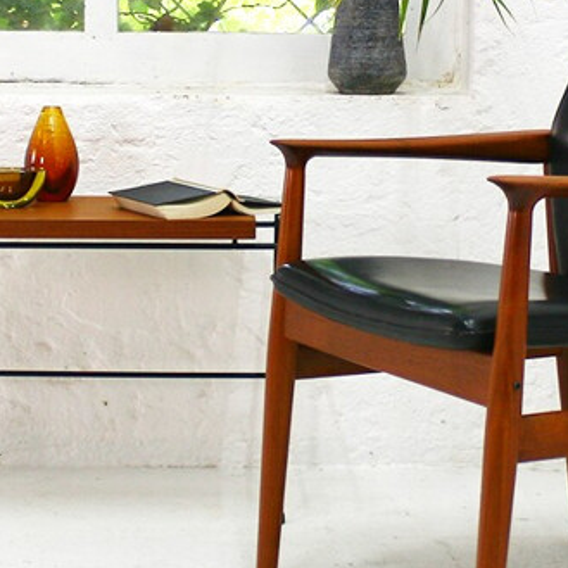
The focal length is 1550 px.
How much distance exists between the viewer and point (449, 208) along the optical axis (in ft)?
10.1

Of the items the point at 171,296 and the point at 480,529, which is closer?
the point at 480,529

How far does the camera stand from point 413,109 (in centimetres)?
305

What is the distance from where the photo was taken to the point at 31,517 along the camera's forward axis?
2828mm

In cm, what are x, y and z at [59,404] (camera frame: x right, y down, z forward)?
(-45, 24, 315)

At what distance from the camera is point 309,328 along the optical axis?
2.35 meters

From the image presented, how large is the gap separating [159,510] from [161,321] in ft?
1.39

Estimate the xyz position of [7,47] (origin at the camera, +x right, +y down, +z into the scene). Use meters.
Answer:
(-0.58, -0.50, 3.24)

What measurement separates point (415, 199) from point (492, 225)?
164 mm

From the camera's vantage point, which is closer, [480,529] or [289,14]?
[480,529]

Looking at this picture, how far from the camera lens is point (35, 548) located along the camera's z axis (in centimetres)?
266

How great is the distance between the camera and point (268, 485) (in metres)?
2.44

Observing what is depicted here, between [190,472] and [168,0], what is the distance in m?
0.98

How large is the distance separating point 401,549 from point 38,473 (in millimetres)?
814

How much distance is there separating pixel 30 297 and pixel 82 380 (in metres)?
0.20

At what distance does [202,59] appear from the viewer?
3.23 meters

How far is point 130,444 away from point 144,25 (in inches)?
34.3

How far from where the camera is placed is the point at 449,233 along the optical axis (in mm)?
3087

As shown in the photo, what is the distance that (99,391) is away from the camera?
10.3 feet

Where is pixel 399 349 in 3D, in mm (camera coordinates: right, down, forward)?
(159, 89, 2143)

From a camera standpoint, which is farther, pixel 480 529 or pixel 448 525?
pixel 448 525
